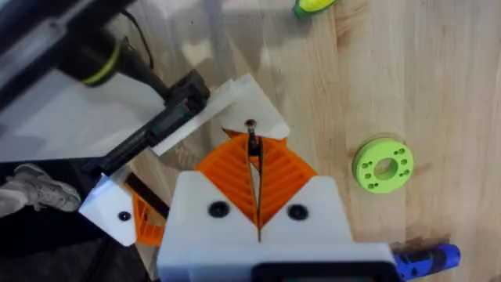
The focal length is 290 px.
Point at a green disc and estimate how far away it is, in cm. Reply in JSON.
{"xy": [383, 161], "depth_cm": 44.5}
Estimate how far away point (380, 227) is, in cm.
49.4
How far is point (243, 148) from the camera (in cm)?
18.4
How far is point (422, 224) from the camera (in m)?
0.500
